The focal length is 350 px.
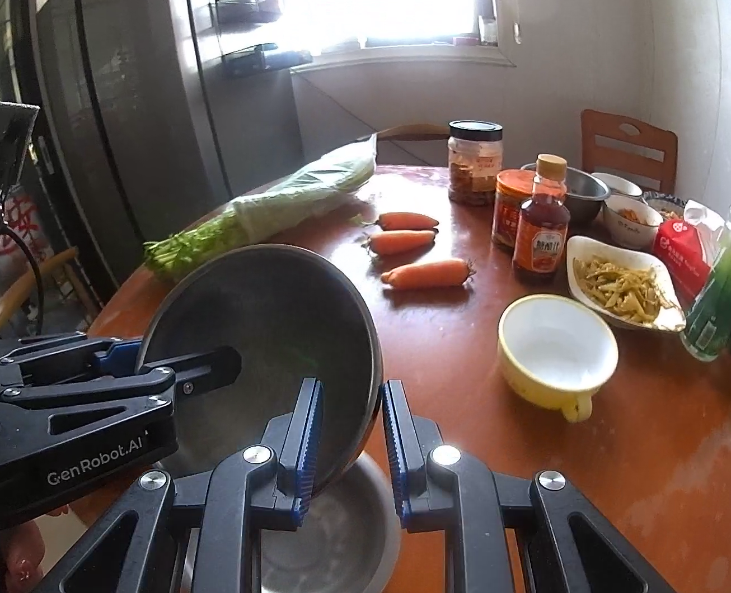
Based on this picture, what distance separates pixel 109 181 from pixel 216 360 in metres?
1.361

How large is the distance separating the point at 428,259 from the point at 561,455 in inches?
11.60

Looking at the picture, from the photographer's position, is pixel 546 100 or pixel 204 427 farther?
pixel 546 100

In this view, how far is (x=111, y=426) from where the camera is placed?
0.220 feet

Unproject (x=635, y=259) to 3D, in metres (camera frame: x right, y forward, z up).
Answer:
(0.368, 0.364, 0.052)

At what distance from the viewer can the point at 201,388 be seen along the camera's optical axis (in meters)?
0.128

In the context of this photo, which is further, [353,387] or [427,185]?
[427,185]

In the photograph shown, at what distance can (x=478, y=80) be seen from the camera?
43.01 inches

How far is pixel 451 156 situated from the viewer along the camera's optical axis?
0.549m

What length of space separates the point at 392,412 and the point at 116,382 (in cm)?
9.5

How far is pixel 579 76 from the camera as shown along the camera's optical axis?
944mm

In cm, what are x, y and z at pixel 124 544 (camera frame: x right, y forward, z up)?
(-5.2, 4.6, -5.4)

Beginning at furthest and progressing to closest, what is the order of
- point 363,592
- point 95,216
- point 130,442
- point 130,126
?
point 95,216 → point 130,126 → point 363,592 → point 130,442

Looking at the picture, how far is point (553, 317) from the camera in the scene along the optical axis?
29.4cm

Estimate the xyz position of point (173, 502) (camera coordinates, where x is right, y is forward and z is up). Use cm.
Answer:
(-4.5, 6.1, -4.9)

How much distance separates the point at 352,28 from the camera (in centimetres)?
109.5

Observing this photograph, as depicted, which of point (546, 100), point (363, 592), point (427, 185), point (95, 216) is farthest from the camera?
point (95, 216)

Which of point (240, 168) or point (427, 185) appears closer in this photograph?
point (427, 185)

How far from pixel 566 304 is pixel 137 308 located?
1.739 feet

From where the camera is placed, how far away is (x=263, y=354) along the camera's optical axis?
6.44 inches

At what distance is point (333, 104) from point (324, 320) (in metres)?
1.400

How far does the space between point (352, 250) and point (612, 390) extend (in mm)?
366

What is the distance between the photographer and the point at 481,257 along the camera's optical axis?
43.8cm
